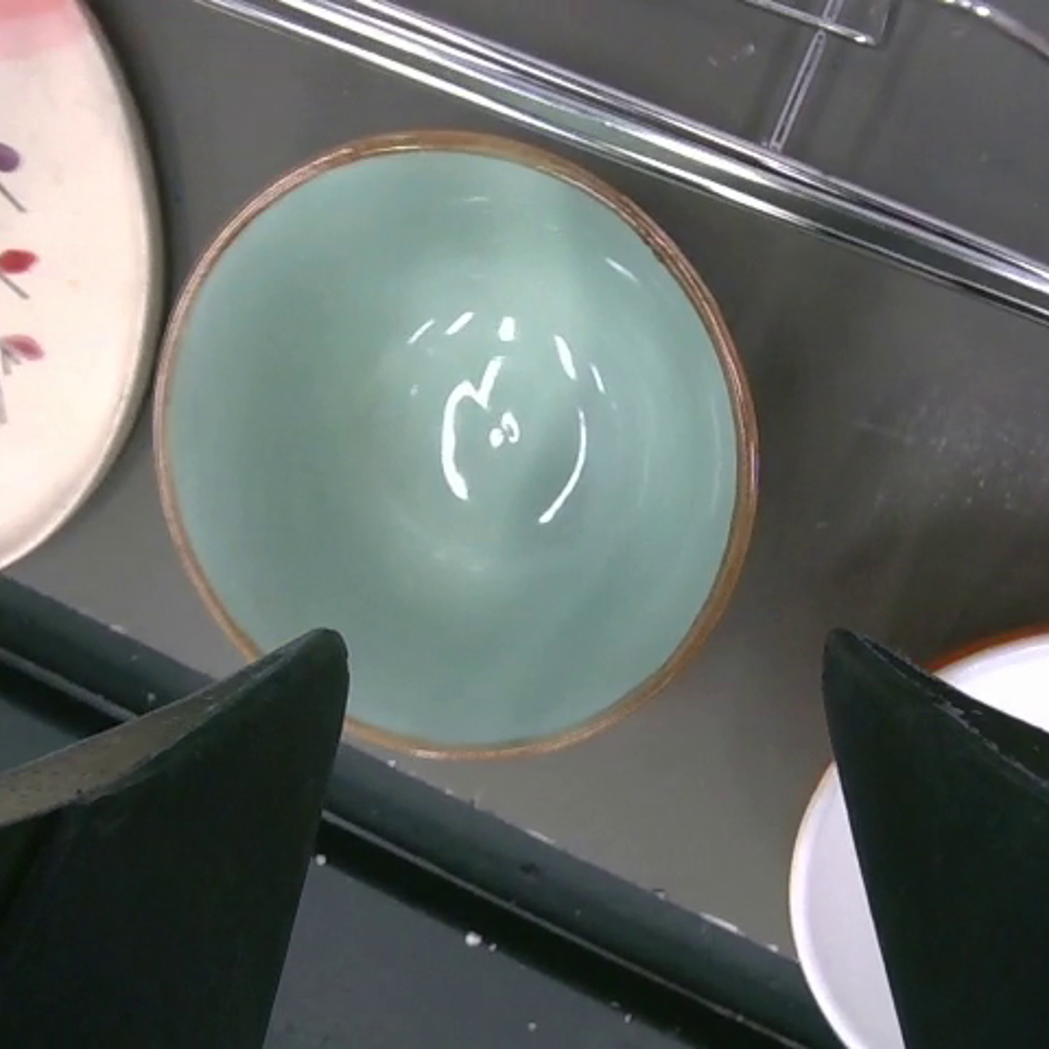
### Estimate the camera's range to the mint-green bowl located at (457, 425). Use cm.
20.4

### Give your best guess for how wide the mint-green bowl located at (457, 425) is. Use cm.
11.8

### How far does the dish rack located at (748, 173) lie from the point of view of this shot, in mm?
198

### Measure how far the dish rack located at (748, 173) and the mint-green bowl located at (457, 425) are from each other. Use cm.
9.0

